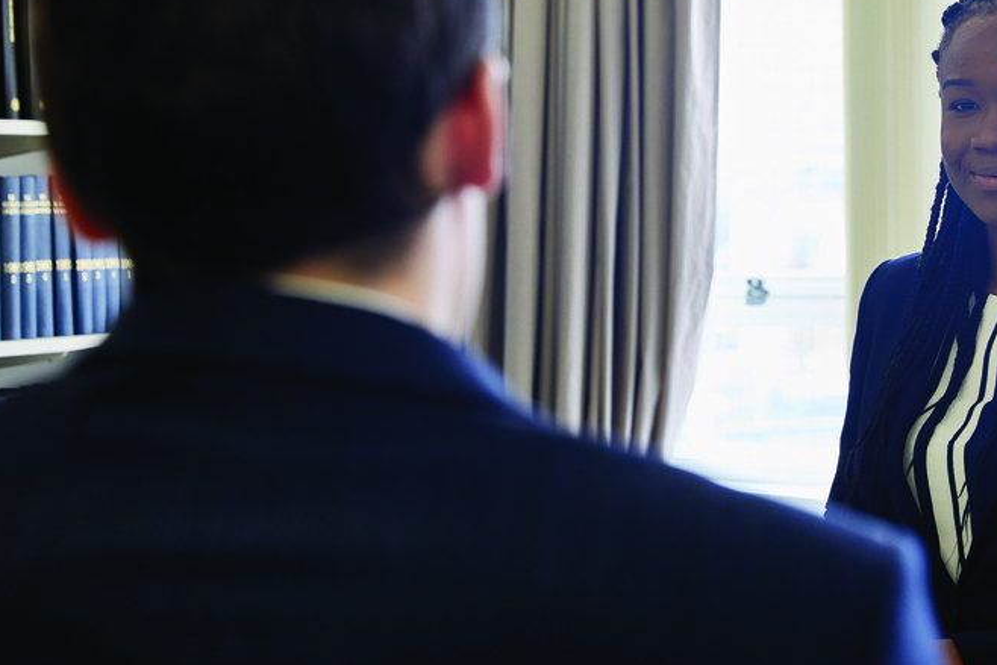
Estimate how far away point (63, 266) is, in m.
2.400
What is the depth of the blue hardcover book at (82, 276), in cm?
243.2
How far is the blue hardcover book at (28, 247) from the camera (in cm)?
235.5
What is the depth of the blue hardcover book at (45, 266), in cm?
237.5
